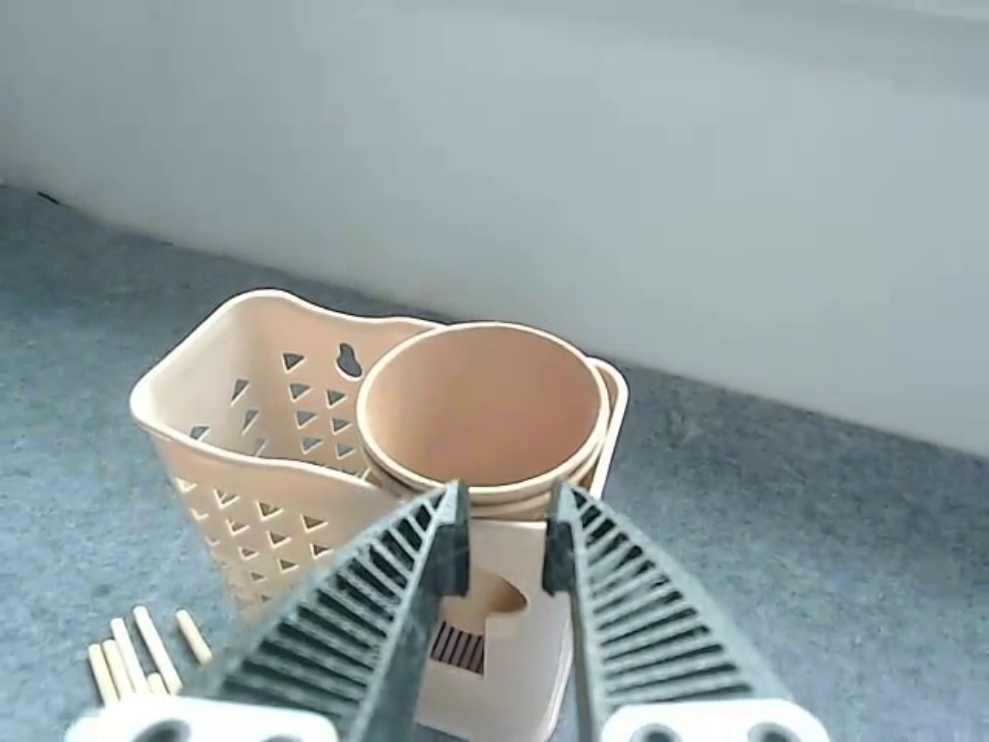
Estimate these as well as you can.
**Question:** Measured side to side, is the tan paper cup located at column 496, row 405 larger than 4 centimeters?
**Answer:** yes

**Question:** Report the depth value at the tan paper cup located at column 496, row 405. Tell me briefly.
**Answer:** 24.9 centimeters or so.

